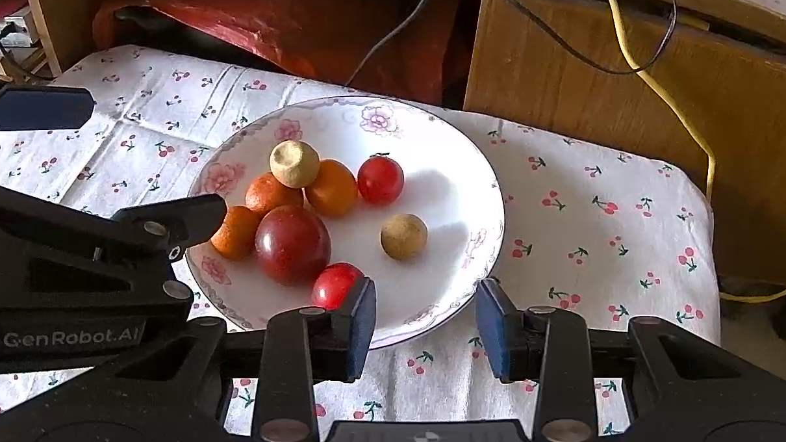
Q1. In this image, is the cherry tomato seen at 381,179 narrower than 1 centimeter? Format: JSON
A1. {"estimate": false}

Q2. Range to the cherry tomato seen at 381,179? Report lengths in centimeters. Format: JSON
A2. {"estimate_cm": 28.4}

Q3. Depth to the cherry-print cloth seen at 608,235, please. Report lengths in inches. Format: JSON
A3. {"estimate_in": 11.4}

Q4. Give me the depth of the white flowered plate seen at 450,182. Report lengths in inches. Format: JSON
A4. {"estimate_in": 11.7}

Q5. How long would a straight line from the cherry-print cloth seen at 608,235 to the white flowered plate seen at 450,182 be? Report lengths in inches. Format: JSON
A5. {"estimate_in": 4.2}

